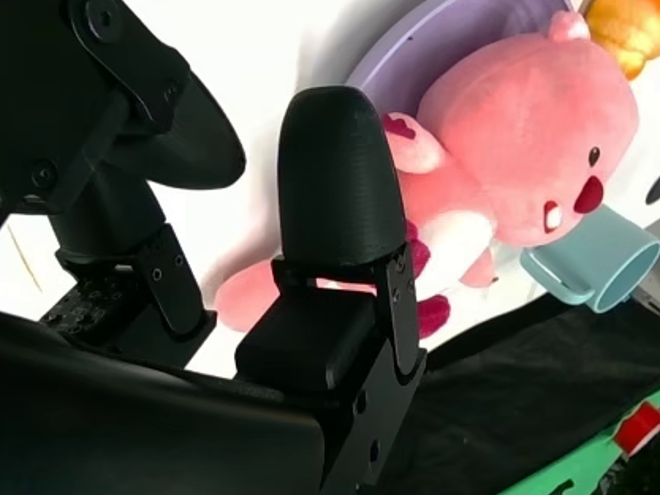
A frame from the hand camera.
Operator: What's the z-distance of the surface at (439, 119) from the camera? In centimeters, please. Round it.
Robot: 32
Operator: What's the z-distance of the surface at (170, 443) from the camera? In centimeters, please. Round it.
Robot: 7
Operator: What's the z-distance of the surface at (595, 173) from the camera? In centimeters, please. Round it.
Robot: 32
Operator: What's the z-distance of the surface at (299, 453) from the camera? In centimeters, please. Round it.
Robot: 8
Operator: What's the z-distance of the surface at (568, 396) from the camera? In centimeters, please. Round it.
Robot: 101
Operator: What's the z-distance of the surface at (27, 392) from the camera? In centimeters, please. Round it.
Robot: 6
